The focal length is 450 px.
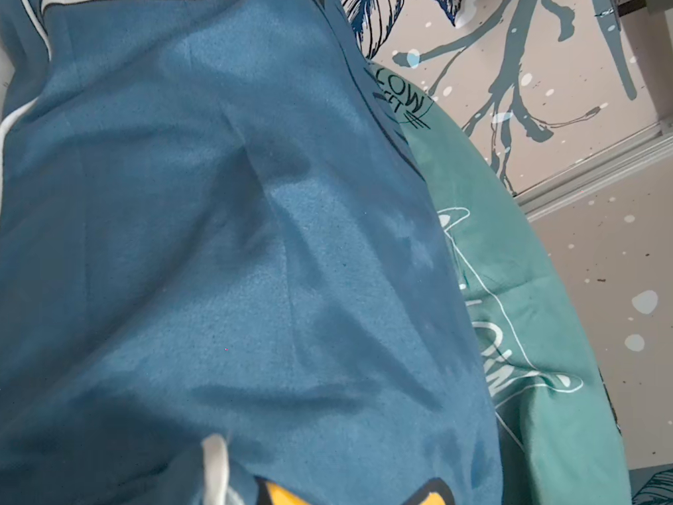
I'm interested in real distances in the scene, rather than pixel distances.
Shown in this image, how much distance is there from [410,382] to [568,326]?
0.390 metres

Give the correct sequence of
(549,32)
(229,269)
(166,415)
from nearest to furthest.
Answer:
(166,415) < (229,269) < (549,32)

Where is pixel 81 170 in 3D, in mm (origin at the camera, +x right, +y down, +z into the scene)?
(-84, -26, 131)

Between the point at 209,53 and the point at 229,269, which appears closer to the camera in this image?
the point at 229,269

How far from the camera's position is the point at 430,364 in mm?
168

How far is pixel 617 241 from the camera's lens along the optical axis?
2.843ft

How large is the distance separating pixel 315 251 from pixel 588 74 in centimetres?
77.1

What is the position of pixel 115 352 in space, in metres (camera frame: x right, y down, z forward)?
(-0.052, 0.022, 0.097)

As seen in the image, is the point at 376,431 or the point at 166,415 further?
the point at 376,431

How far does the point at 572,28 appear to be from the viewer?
70.5cm

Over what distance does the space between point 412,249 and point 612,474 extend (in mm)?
367

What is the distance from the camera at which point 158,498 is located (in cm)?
7.5

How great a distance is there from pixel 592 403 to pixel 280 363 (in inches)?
16.18

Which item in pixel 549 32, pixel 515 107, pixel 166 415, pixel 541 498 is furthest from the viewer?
pixel 515 107

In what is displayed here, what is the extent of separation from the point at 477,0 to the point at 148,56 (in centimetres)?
59.1

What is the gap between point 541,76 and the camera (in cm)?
76.0

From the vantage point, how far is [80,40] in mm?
156

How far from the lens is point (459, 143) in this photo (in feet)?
1.774

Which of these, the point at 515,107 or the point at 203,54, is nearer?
the point at 203,54

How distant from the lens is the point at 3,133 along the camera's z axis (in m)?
0.139

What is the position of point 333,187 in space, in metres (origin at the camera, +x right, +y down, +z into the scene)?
(-0.003, -0.022, 0.162)

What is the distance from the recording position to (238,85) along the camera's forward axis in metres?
0.168

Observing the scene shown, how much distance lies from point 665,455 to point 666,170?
414mm
